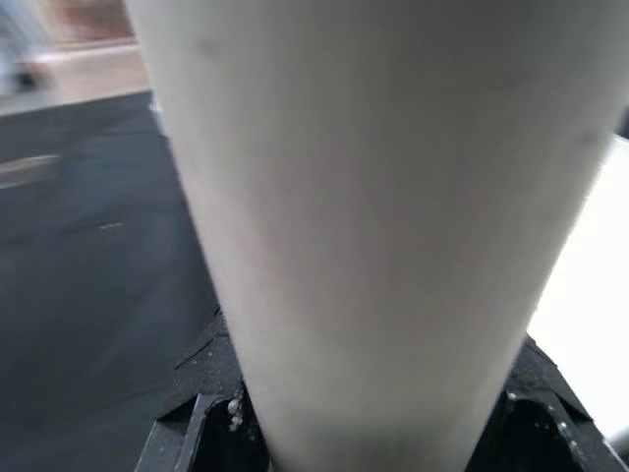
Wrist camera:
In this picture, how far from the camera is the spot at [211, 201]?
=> 1.9 in.
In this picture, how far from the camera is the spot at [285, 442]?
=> 2.4 in.
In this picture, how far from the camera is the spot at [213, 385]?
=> 2.4 in.
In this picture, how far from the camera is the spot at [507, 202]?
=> 1.6 in.
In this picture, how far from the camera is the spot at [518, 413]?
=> 2.4 in.
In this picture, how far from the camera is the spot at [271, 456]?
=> 2.6 in.
